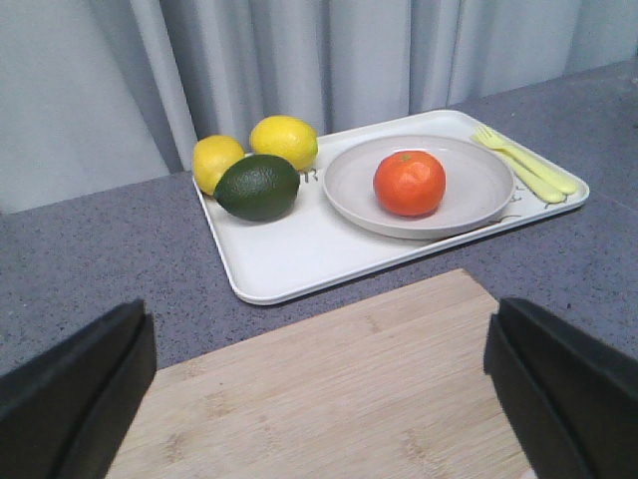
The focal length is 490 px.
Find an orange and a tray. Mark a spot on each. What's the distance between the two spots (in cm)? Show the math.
Orange: at (409, 182), depth: about 45.7 cm
Tray: at (302, 253), depth: about 45.8 cm
Difference in the image plane: about 12.0 cm
Depth difference = 45.8 - 45.7 = 0.1 cm
Total distance = sqrt(difference in the image plane^2 + depth difference^2) = sqrt(12.0^2 + 0.1^2) = 12.0 cm
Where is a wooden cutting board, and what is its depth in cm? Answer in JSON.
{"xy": [373, 388], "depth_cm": 32.0}
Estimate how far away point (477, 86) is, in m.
0.764
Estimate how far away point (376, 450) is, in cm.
28.6
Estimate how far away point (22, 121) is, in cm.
51.5
